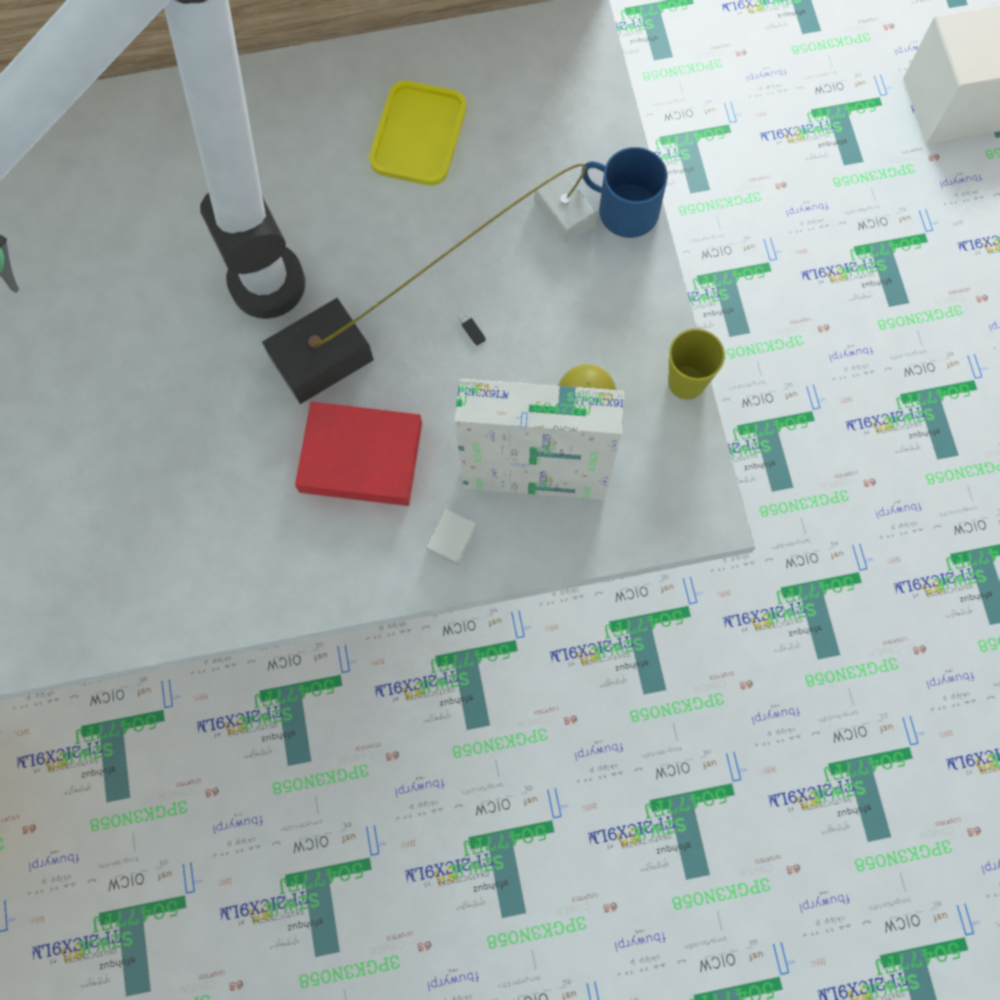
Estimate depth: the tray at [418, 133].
1.8 meters
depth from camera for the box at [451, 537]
1.6 meters
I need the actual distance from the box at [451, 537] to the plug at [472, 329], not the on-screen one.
0.3 meters
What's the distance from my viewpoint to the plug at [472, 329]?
1.7 meters
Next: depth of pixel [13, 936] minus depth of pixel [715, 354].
0.7 meters
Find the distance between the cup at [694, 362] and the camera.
1.7 meters
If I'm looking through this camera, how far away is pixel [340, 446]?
1.6 meters
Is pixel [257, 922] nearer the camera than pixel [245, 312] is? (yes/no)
No
